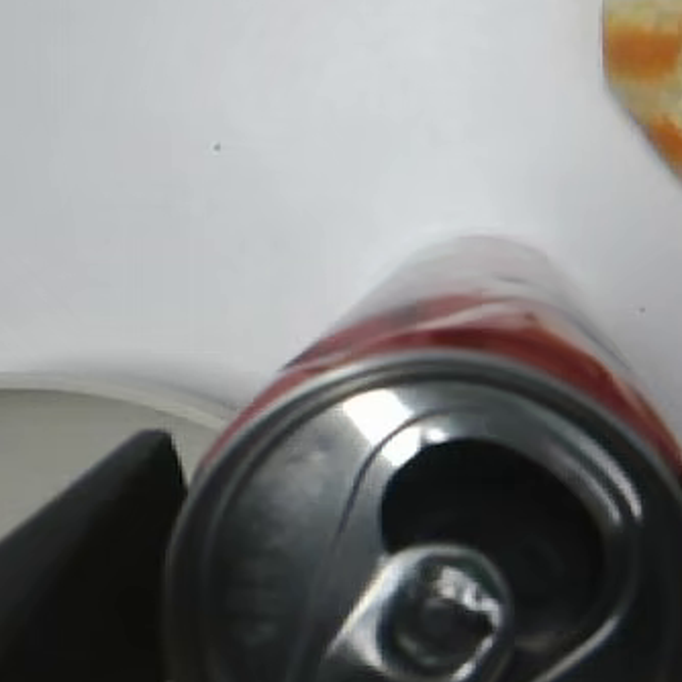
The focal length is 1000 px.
The lateral move that lines the hand up with the cola at [442, 601] is 0.4 cm to the left.
The z-distance from the camera to the cola at [442, 601] is 8.8 cm.
